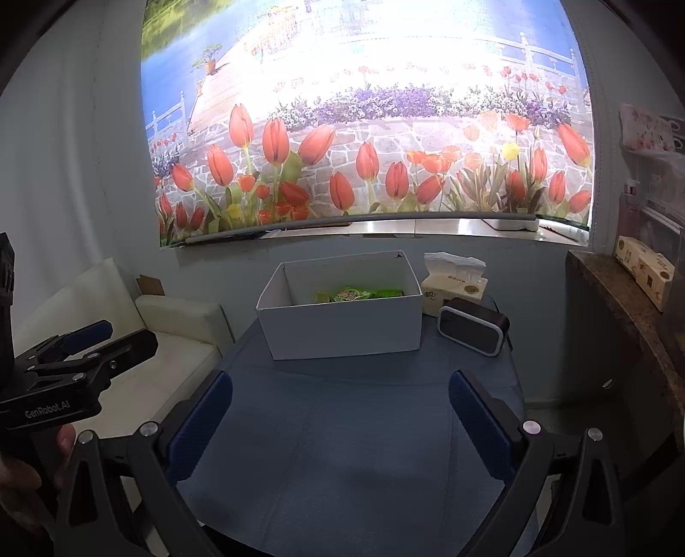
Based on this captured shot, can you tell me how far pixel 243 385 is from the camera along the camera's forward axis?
442 millimetres

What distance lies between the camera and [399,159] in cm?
56.3

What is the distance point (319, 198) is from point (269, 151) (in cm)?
19.2

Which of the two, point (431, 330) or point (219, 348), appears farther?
point (219, 348)

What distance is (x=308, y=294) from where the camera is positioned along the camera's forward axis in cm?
64.0

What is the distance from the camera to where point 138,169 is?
2.594ft

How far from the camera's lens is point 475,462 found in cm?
25.8

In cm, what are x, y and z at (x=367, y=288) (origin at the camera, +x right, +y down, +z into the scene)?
(7.0, -1.6, 62.6)

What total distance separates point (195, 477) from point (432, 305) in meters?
0.541

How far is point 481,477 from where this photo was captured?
0.779ft

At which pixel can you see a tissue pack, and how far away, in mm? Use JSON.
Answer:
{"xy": [455, 283], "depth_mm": 500}

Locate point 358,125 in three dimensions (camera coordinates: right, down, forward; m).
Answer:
(0.050, -0.408, 0.535)

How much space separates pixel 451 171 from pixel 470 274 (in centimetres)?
26.7

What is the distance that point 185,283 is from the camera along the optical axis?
3.334 feet

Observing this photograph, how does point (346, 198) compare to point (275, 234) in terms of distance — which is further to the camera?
point (275, 234)

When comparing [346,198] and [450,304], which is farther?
[346,198]

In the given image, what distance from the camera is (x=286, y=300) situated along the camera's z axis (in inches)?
24.33

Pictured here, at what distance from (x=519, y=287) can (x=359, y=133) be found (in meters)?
0.596
